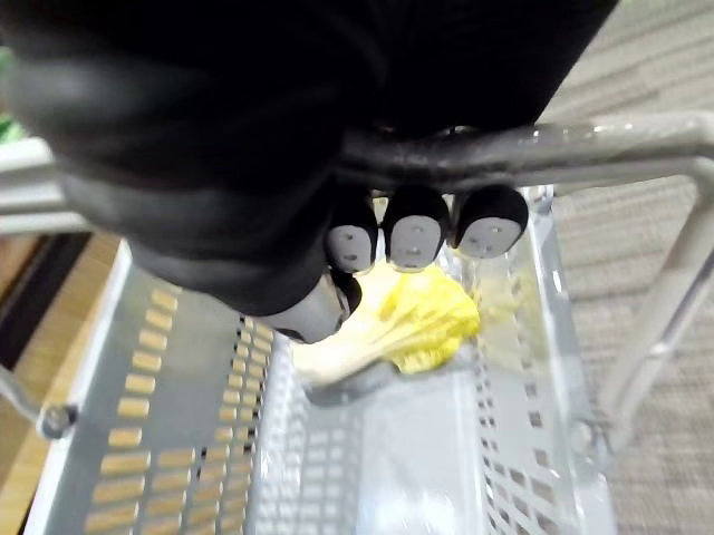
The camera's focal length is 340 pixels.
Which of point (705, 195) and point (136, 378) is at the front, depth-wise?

Point (705, 195)

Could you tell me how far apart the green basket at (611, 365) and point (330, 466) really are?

Can't see any green basket

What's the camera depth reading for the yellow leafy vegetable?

304 mm

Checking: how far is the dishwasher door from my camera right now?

Dishwasher door not found

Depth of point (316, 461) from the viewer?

318 mm

